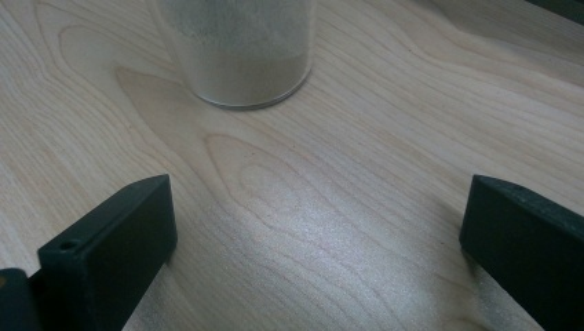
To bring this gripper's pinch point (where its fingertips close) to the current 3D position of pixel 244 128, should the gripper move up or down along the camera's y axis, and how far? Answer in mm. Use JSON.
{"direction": "up", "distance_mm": 22}

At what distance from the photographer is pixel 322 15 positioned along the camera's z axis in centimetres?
13.7

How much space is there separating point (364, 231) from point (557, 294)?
1.82 inches

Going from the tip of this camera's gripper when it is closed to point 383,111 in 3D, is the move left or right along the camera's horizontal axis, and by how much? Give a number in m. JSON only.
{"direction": "right", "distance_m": 0.026}

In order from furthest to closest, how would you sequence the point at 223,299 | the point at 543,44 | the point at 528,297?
1. the point at 543,44
2. the point at 223,299
3. the point at 528,297

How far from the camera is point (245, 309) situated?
0.279 feet

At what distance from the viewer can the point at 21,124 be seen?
0.114 metres

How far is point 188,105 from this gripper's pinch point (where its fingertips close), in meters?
0.058

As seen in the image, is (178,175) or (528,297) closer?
(528,297)

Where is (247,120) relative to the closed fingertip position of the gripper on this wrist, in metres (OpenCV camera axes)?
(-0.025, -0.025, 0.000)

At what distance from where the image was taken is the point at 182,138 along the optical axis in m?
0.109

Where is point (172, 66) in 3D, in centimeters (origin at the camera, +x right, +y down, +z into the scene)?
(-5.0, -4.2, 12.6)

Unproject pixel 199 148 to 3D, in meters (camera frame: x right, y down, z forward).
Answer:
(-0.033, -0.007, 0.108)

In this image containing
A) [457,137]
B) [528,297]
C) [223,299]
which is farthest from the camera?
[457,137]

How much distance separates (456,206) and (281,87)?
0.244 feet

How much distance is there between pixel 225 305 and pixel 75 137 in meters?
0.083

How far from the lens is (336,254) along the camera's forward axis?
0.091 m

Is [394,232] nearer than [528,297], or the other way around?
[528,297]

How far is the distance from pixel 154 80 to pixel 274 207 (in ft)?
0.240

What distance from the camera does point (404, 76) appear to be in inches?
4.70

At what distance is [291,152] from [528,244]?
0.069 meters

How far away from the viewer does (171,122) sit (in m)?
0.112

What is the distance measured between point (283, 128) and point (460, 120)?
0.214ft

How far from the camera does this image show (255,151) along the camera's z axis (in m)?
0.107

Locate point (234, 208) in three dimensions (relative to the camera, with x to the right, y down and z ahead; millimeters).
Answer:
(-18, 14, 98)

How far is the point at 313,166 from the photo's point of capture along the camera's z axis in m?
0.103

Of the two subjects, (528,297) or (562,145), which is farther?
(562,145)
